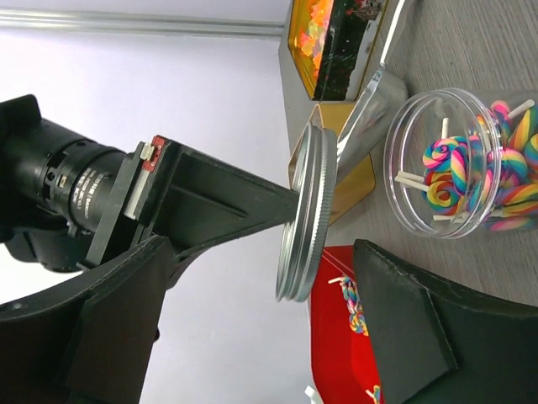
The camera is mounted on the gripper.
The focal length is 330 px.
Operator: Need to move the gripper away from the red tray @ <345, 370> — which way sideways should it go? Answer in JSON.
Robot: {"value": "left"}
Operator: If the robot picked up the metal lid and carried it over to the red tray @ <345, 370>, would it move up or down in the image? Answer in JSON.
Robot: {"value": "down"}
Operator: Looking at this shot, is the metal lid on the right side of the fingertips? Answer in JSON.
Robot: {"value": true}
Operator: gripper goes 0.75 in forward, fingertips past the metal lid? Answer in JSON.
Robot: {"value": false}
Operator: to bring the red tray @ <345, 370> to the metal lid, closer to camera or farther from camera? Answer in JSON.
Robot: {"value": "closer"}
